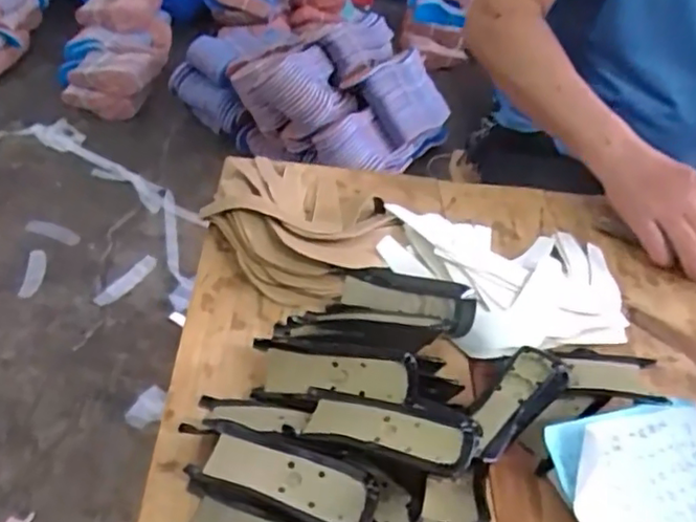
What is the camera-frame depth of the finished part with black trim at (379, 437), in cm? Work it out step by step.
Edges: (309, 416), (477, 447)
Physical span across the view ~ 11.2 cm
Span in the image = sqrt((477 - 309)**2 + (447 - 416)**2) = 171 px
Focal length ~ 640 px
Depth = focal length * physical span / span in the image = 640 * 11.2 / 171 = 41.9 cm
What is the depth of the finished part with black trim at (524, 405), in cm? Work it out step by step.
Edges: (565, 365), (473, 459)
Physical span across the view ~ 9.6 cm
Span in the image = sqrt((565 - 473)**2 + (459 - 365)**2) = 132 px
Depth = focal length * physical span / span in the image = 640 * 9.6 / 132 = 46.5 cm
